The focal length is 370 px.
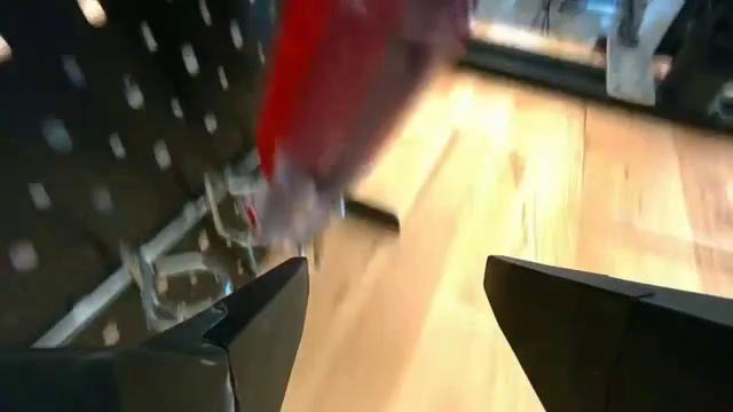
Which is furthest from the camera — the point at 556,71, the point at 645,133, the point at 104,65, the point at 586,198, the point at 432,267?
the point at 556,71

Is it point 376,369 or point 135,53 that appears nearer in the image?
point 135,53

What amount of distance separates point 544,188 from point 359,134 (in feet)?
0.933

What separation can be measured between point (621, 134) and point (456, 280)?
0.920 ft

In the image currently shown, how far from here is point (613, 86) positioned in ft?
1.384

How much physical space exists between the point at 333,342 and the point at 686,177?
36.5 cm

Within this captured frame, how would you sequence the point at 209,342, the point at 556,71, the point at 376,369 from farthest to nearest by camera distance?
the point at 556,71
the point at 376,369
the point at 209,342

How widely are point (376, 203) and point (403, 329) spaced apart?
11.1 centimetres

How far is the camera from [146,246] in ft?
0.443

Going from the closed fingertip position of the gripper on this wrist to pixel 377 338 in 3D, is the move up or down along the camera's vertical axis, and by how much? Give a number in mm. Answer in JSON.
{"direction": "down", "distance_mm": 61}

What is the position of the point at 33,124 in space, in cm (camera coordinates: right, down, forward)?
(-8.4, -2.1, 9.2)

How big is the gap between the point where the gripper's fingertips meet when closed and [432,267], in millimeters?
165

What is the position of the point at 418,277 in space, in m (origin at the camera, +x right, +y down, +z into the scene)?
(0.035, 0.048, 0.263)

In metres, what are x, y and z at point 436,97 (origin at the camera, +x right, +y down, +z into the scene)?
(0.078, -0.130, 0.430)

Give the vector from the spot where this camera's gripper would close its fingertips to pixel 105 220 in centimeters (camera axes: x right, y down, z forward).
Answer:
(-9.5, -1.6, 0.9)

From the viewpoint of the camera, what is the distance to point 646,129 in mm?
402

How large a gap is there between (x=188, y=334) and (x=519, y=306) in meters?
0.071

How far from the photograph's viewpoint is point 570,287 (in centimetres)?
7.4

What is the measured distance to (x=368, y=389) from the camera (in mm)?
210

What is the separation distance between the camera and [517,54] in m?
0.480

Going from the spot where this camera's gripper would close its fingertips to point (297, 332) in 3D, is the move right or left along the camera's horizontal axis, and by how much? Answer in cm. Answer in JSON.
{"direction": "left", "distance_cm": 2.8}

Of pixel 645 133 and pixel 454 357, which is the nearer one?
pixel 454 357

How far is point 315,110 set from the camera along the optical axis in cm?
9.5

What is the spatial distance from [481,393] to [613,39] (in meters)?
0.513

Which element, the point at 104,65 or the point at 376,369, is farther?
the point at 376,369

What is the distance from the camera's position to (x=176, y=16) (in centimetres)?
11.9

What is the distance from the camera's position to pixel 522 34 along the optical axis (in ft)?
1.748
